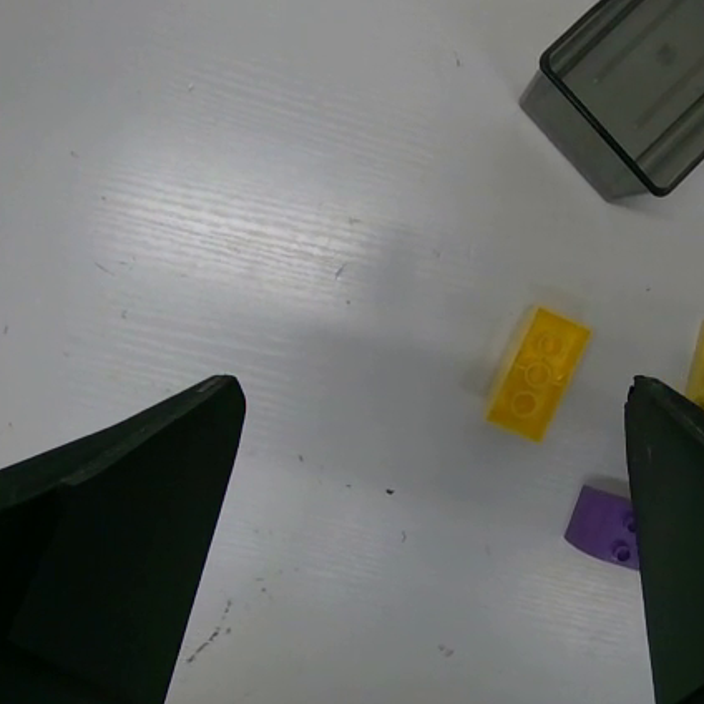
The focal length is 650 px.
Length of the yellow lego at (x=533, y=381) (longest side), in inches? 2.4 in.
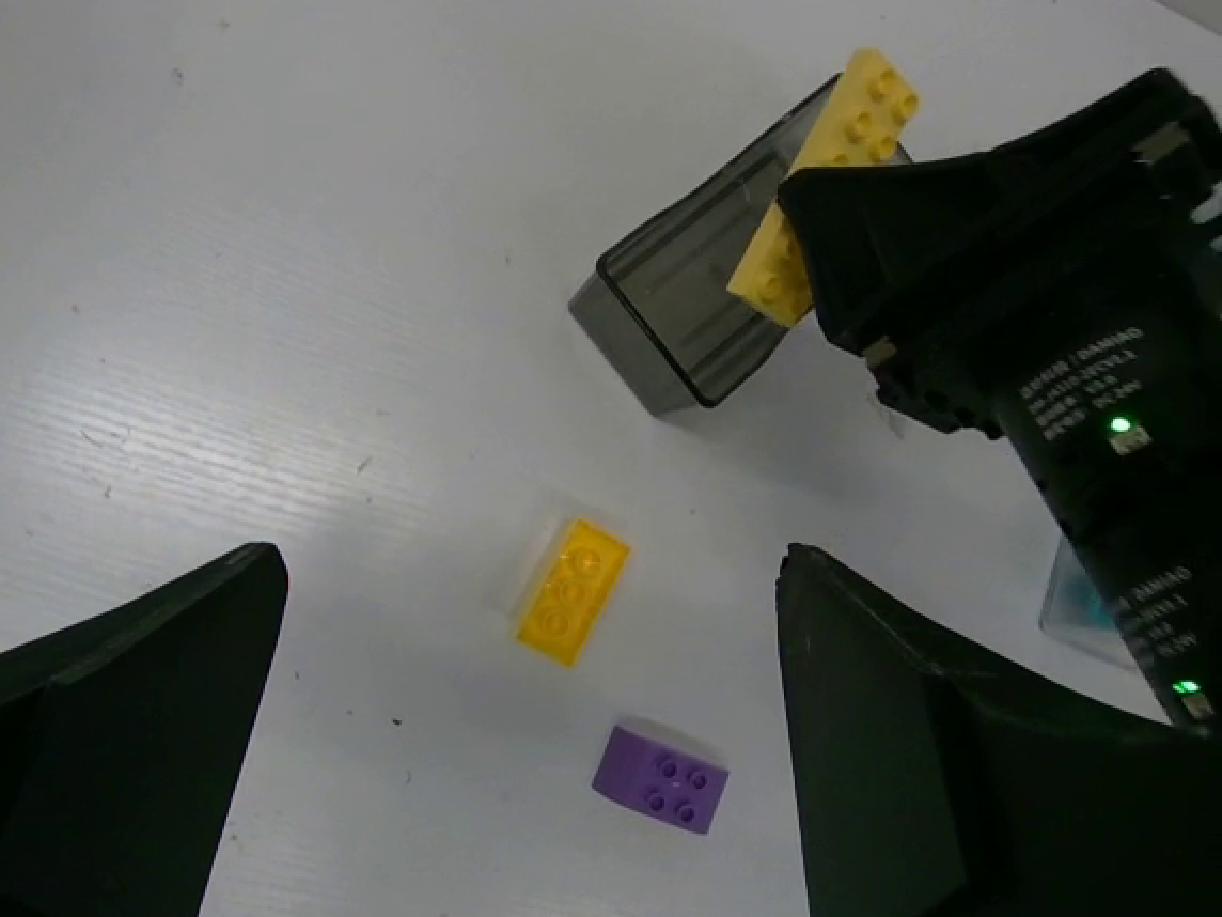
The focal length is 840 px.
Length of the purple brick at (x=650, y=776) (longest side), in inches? 2.2 in.
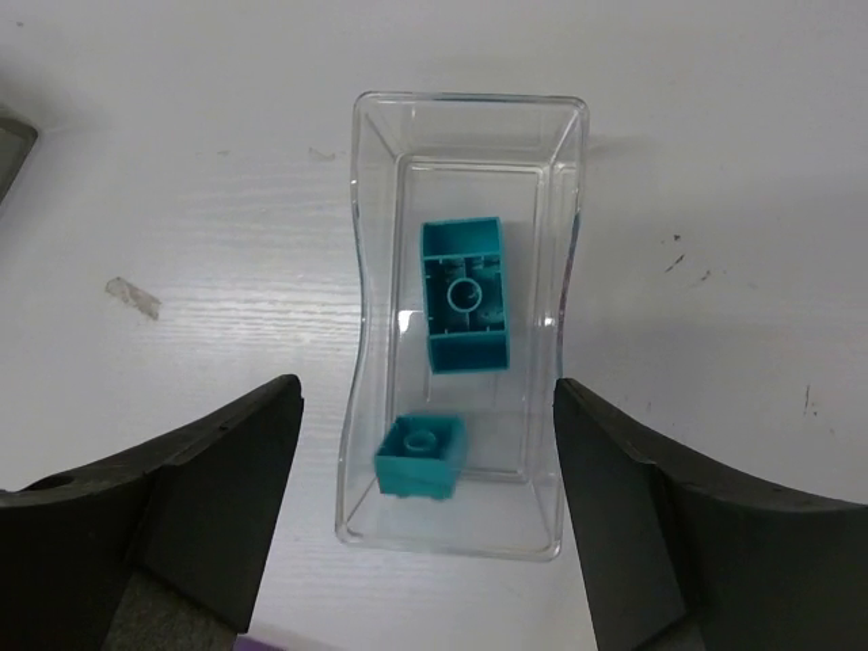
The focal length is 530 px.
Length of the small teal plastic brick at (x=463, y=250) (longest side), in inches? 2.3 in.
